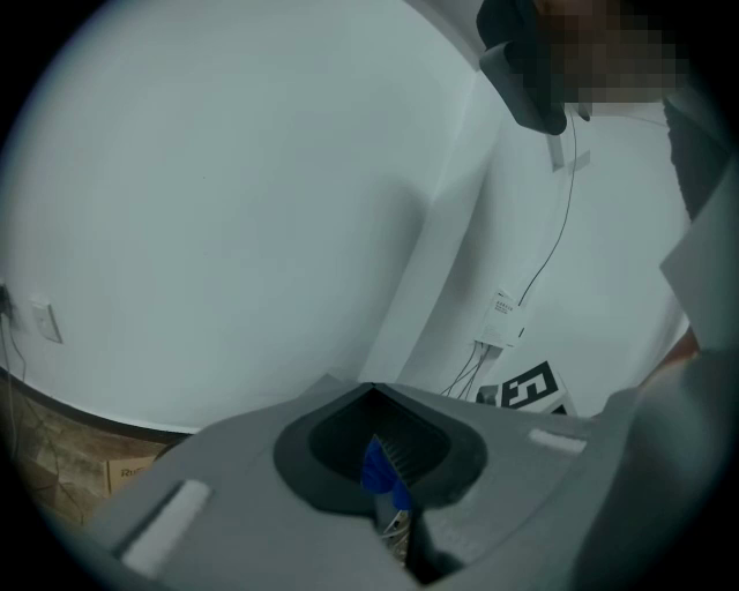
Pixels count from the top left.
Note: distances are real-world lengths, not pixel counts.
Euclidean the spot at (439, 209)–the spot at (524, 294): 589 millimeters
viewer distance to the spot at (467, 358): 603 millimeters
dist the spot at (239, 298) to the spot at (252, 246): 92 millimeters
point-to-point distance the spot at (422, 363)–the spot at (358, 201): 454 millimeters
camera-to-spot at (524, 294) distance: 602 millimeters
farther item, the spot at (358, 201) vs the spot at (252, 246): the spot at (358, 201)
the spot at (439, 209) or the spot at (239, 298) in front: the spot at (239, 298)
